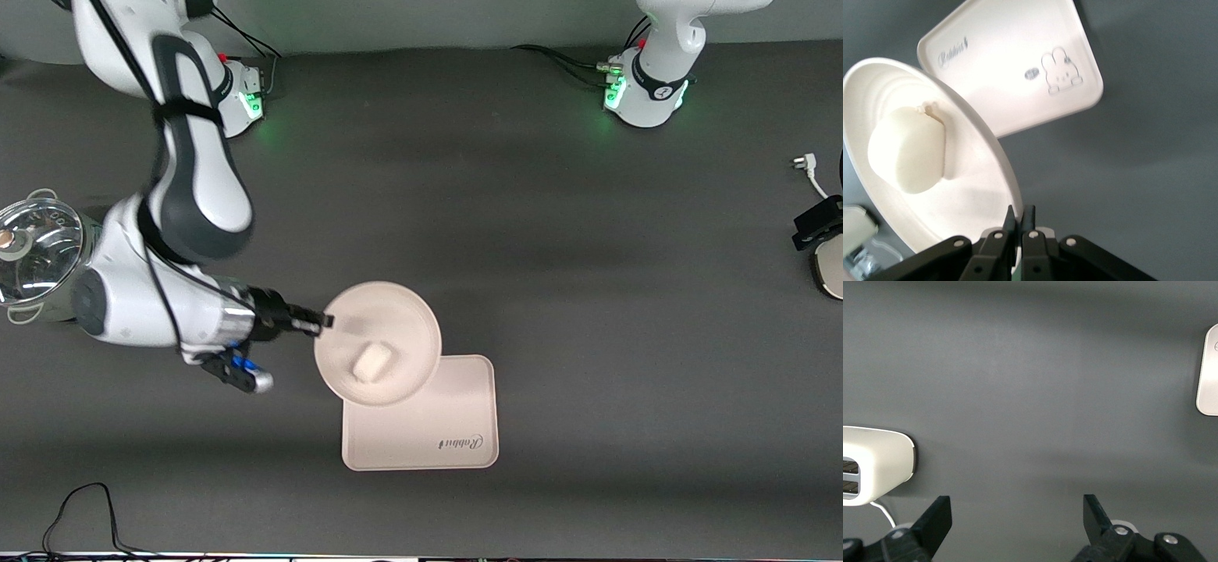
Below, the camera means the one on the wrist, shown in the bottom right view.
### what is distance of the white appliance at column 875, row 463 to the camera
Round it. Don't use digits.
Forty-six centimetres.

### lateral delta fingertips to the white appliance at column 875, row 463
Round it. Don't use digits.
Left thirty-one centimetres.

